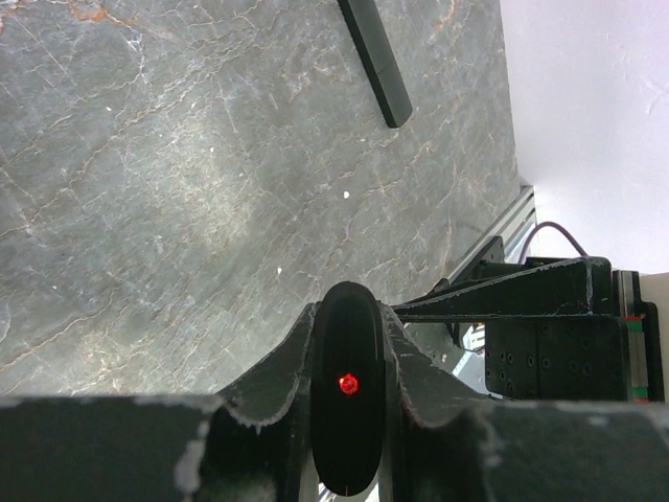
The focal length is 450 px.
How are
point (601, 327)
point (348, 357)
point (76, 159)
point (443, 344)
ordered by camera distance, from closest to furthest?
1. point (348, 357)
2. point (601, 327)
3. point (76, 159)
4. point (443, 344)

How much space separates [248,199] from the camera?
0.997ft

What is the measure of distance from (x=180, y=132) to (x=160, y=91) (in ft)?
0.078

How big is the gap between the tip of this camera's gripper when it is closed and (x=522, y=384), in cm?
11.2

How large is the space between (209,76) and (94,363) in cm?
17.5

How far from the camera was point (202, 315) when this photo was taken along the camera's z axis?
0.915 feet

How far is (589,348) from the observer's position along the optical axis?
0.552 ft

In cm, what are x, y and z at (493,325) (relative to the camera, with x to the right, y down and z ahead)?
(8.4, 4.0, 23.4)

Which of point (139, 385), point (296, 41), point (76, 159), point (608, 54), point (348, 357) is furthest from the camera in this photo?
point (608, 54)

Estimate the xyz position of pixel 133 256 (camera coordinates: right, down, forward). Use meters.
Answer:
(-0.107, 0.003, 0.245)

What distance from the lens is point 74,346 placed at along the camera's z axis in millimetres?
224

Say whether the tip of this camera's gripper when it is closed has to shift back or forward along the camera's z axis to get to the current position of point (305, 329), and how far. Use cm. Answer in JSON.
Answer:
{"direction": "back", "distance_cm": 3.3}

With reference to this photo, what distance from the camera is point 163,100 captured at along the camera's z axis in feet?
0.837

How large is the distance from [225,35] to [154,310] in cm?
17.4

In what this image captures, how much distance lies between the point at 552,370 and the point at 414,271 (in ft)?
0.964

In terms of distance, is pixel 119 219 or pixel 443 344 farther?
pixel 443 344

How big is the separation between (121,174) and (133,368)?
0.340 feet

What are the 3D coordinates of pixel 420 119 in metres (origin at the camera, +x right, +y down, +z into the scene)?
(0.093, -0.141, 0.481)

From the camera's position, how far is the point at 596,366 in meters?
0.164

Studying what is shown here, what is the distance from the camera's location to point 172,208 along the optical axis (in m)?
0.262

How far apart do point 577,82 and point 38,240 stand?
2.472 ft

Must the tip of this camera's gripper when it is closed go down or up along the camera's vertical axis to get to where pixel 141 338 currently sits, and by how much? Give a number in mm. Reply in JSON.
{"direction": "down", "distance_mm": 28}

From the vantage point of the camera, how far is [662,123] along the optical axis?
64.7 cm

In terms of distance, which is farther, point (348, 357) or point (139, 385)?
point (139, 385)

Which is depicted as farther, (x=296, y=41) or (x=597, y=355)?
(x=296, y=41)

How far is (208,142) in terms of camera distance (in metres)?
0.278

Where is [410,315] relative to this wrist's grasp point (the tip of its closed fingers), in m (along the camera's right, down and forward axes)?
(0.031, 0.010, 0.061)
